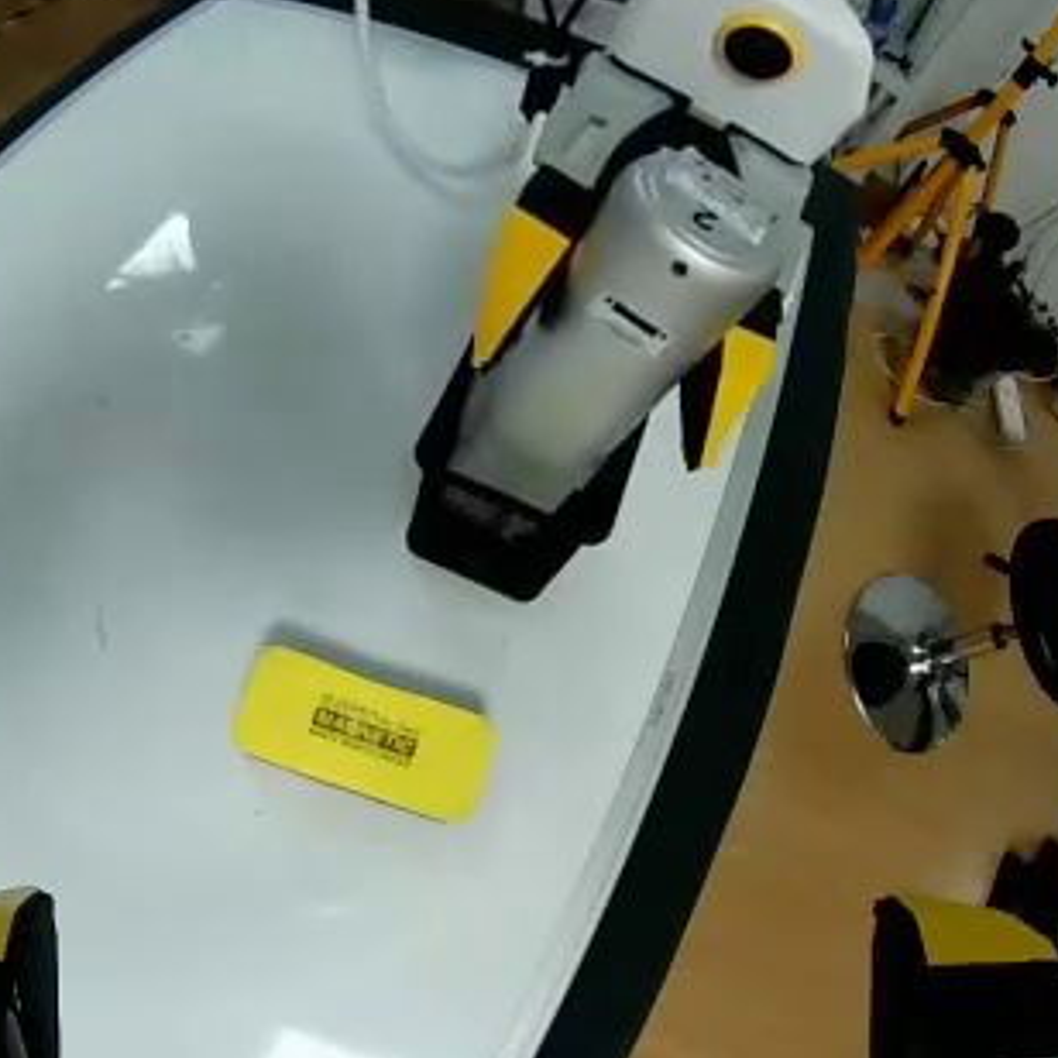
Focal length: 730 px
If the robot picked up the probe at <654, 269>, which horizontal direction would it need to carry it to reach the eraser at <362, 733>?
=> left
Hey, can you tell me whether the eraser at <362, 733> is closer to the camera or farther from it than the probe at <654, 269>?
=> farther
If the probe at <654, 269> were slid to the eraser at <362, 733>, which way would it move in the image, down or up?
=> down
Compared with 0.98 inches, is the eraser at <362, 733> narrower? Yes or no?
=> No
